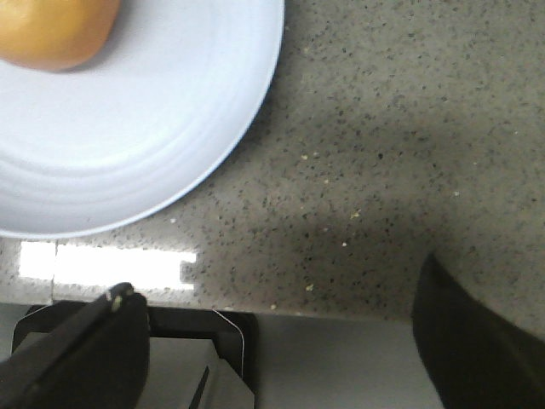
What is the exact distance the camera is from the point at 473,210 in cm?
23.8

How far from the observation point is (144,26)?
240mm

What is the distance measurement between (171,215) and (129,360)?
0.135 metres

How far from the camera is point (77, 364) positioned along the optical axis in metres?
0.081

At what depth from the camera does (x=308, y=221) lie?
235 millimetres

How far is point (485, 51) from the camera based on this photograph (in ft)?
0.801

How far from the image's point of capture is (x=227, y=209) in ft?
0.773

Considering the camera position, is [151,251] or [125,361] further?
[151,251]

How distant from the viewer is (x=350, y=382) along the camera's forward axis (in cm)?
90.5

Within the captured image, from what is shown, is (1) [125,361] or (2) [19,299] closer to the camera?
(1) [125,361]

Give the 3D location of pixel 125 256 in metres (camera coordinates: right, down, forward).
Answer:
(-0.080, 0.034, 0.234)

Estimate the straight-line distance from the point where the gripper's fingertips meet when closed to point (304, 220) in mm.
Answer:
121

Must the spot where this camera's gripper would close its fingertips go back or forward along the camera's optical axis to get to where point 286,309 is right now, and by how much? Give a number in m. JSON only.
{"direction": "forward", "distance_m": 0.116}

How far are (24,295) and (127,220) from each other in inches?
3.41

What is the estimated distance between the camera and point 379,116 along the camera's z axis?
240 mm

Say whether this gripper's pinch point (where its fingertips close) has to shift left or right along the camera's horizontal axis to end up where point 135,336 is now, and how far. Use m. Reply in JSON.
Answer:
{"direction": "left", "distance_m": 0.038}

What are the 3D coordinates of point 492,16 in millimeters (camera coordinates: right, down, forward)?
(130, -104, 246)

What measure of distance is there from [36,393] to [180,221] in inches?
6.64

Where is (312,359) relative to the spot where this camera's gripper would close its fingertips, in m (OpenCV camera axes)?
(0.088, 0.323, 0.795)

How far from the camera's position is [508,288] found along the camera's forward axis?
23.6 centimetres

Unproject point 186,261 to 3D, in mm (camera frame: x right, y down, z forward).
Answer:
(-47, 37, 233)

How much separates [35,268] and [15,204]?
0.039 metres

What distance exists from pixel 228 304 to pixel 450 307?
0.156 m

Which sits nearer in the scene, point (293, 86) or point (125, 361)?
point (125, 361)

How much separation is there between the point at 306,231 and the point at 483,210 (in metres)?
0.100
